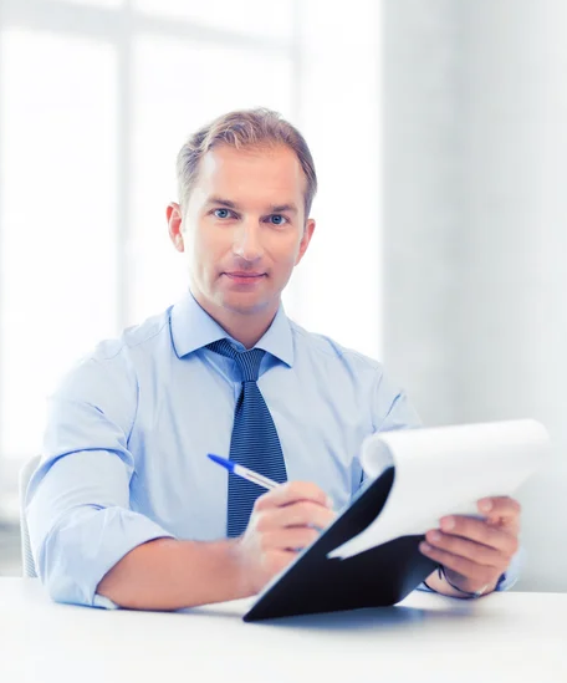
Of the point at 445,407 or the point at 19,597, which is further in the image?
the point at 445,407

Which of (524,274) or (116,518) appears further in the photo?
(524,274)

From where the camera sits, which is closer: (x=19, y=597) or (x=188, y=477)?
(x=19, y=597)

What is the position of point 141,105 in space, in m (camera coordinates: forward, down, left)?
(3.37, -0.84, 0.51)

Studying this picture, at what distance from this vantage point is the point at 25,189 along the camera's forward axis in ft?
10.2

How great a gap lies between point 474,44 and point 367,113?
50 cm

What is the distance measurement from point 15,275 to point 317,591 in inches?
89.9

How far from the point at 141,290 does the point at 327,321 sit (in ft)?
2.59

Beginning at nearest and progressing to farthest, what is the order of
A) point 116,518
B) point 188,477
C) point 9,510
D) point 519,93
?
point 116,518, point 188,477, point 9,510, point 519,93

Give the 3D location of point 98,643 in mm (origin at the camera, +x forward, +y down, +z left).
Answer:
(917, 292, 179)

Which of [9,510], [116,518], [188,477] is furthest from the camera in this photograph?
[9,510]

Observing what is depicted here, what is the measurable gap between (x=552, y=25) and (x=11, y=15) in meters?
1.87

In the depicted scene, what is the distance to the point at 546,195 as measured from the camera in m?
3.37

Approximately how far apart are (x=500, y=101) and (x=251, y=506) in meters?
2.61

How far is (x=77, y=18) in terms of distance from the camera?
3.23 metres

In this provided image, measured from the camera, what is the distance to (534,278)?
3.41 m

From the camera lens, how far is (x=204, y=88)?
3.52 m

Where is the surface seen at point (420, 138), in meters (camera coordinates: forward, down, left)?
(3.76, -0.80, -0.54)

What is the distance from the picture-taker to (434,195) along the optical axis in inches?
149

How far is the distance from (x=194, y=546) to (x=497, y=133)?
2853mm

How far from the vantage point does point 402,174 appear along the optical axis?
12.3 feet

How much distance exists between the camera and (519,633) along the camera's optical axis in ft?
3.28

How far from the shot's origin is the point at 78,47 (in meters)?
3.25
